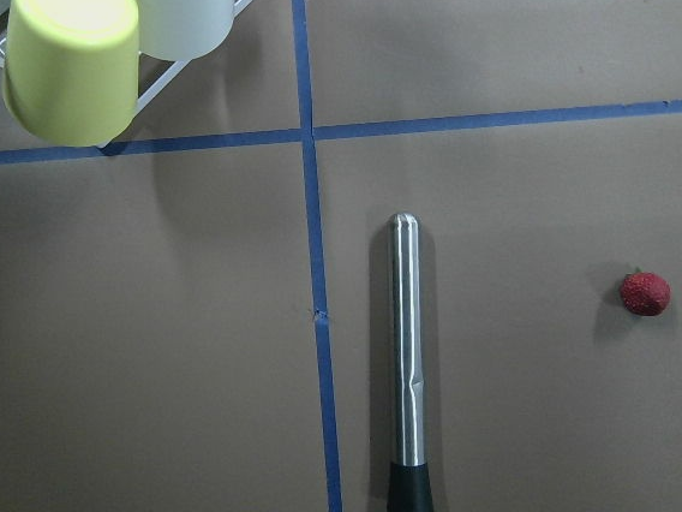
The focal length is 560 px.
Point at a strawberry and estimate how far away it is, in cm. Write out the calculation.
Position in the image: (646, 292)
Endpoints: (644, 272), (644, 315)
Size in pixels = 315 − 272 = 43 px
True size ≈ 2.9 cm
Distance = focal length × true size / size in pixels = 560 × 2.9 / 43 = 37.8 cm
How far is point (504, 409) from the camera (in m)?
0.400
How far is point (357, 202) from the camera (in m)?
0.409
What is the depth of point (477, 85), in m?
0.412
